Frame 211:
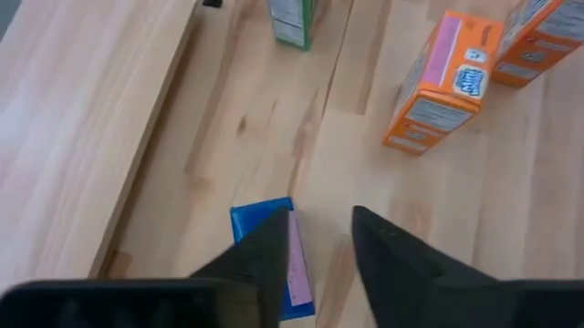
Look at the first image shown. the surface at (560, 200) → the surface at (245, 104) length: 0.339 m
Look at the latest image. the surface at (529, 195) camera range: 0.293 m
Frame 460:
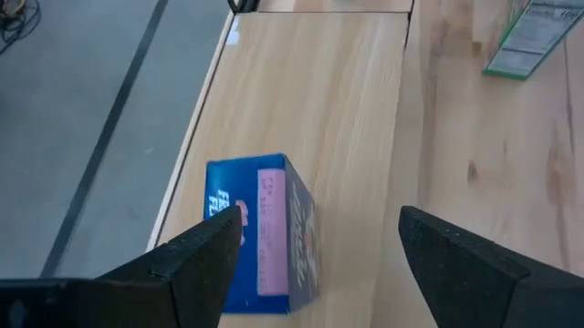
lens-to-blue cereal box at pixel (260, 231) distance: 0.128 m
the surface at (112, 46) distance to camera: 1.717 m
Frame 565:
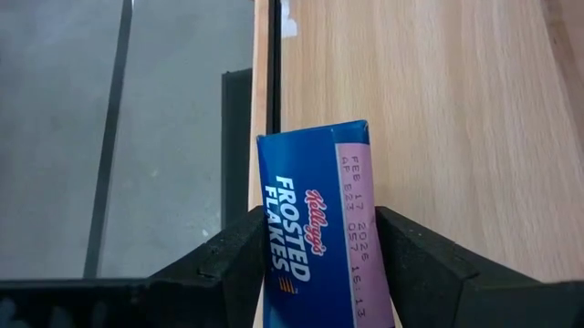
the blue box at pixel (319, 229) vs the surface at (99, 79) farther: the surface at (99, 79)
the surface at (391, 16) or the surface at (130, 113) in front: the surface at (391, 16)
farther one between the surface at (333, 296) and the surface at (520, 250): the surface at (520, 250)
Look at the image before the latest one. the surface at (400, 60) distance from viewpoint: 0.285 m
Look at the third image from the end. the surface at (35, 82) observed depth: 0.302 m
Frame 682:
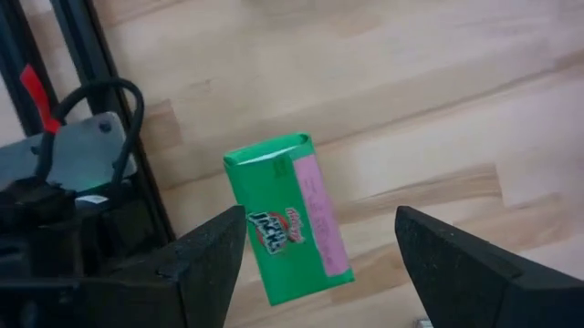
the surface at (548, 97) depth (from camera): 0.247 m
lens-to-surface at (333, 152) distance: 0.248 m
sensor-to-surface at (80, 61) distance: 0.215 m
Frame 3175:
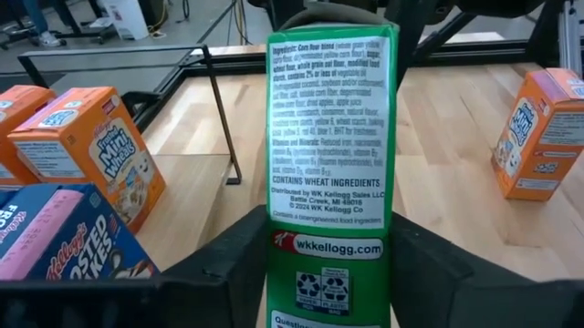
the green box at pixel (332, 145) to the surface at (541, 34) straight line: 0.688 m
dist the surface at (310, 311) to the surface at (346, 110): 0.062 m
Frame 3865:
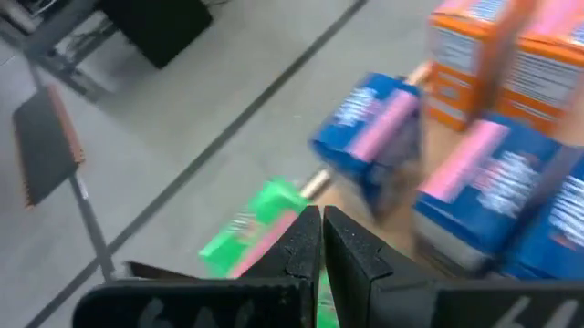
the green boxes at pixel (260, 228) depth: 0.177 m
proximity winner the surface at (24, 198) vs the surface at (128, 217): the surface at (128, 217)
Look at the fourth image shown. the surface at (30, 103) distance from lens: 0.215 m
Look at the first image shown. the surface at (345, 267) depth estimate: 0.289 m
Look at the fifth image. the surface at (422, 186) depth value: 0.361 m
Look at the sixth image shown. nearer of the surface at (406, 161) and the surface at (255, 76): the surface at (406, 161)
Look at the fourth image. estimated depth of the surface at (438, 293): 0.080 m
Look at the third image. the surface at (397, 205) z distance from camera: 0.202 m
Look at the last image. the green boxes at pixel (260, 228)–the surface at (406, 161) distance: 0.128 m
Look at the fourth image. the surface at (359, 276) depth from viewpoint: 0.260 m
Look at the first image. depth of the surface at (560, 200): 0.290 m
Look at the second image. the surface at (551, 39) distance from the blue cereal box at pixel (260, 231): 0.292 m
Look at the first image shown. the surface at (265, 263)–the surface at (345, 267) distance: 0.241 m
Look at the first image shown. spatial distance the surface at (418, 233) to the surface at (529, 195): 0.119 m
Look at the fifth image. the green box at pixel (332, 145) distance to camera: 0.086 m
